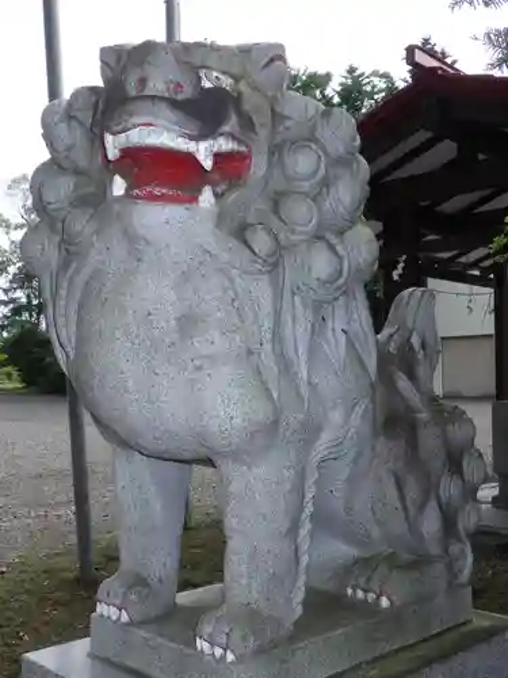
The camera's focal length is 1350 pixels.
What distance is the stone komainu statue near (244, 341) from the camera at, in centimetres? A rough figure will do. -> Roughly 235 cm
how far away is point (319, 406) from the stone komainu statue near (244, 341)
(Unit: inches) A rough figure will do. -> Roughly 9 in
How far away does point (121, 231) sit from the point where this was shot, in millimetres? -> Roughly 2342 mm
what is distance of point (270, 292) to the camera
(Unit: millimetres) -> Roughly 2371 mm
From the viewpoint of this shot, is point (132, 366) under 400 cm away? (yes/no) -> Yes
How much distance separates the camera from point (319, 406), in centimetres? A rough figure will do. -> Roughly 249 cm
